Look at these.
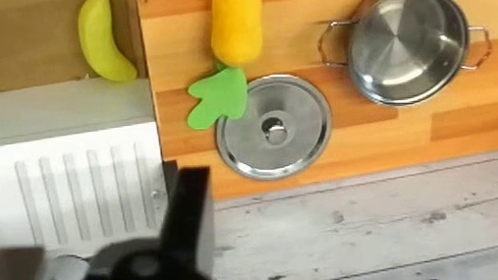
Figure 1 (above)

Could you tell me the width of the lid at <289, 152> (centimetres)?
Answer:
9.5 centimeters
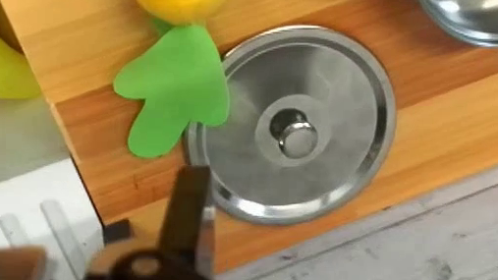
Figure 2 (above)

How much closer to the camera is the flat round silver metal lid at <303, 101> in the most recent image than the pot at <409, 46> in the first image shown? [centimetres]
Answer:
25.2 centimeters
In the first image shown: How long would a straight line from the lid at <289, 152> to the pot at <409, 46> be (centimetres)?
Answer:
13.1 centimeters
